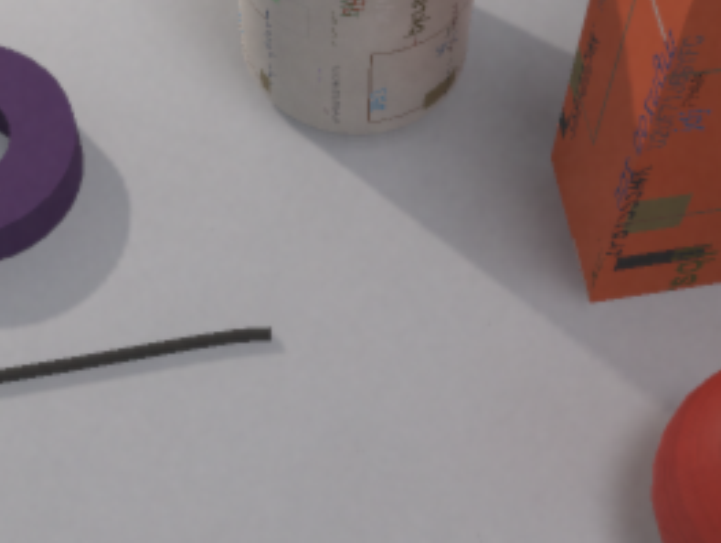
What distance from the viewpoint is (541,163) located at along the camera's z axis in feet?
1.744

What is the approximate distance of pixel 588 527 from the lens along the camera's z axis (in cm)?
47.3

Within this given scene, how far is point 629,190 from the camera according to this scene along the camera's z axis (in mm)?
443

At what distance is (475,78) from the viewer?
547mm
